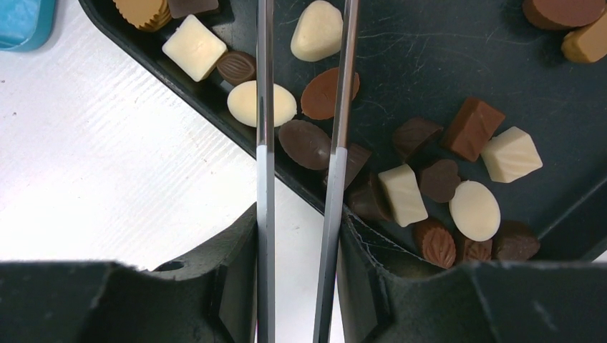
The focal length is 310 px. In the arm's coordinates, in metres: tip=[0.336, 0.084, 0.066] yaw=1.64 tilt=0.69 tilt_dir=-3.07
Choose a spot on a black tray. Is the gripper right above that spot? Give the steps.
Black tray: at (447, 50)
Going straight down, the gripper lands at: (299, 190)
Offset right in the image ≈ 0.089 m
Offset up in the image ≈ 0.082 m
Image right, in the arm's axes = (cos(yaw), sin(yaw)) = (cos(1.64), sin(1.64)) = (-0.069, 0.998)
Image up, in the arm's axes = (-sin(yaw), cos(yaw)) = (-0.998, -0.069)
Move = offset right × image right + offset up × image up = 0.089 × (-0.069, 0.998) + 0.082 × (-0.998, -0.069) = (-0.088, 0.083) m
Target = tip + move = (0.336, 0.084) + (-0.088, 0.083) = (0.248, 0.167) m
Distance to move = √((-0.088)² + 0.083²) = 0.121 m
Lined up (within 0.02 m)? 0.121 ≥ 0.02, so no
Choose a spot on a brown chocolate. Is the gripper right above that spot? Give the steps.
Brown chocolate: at (515, 239)
Going straight down, the gripper lands at: (299, 190)
Offset right in the image ≈ 0.138 m
Offset up in the image ≈ -0.035 m
Image right, in the arm's axes = (cos(yaw), sin(yaw)) = (cos(1.64), sin(1.64)) = (-0.069, 0.998)
Image up, in the arm's axes = (-sin(yaw), cos(yaw)) = (-0.998, -0.069)
Move = offset right × image right + offset up × image up = 0.138 × (-0.069, 0.998) + (-0.035) × (-0.998, -0.069) = (0.025, 0.140) m
Target = tip + move = (0.336, 0.084) + (0.025, 0.140) = (0.361, 0.224) m
Distance to move = √(0.025² + 0.140²) = 0.142 m
Lined up (within 0.02 m)? 0.142 ≥ 0.02, so no
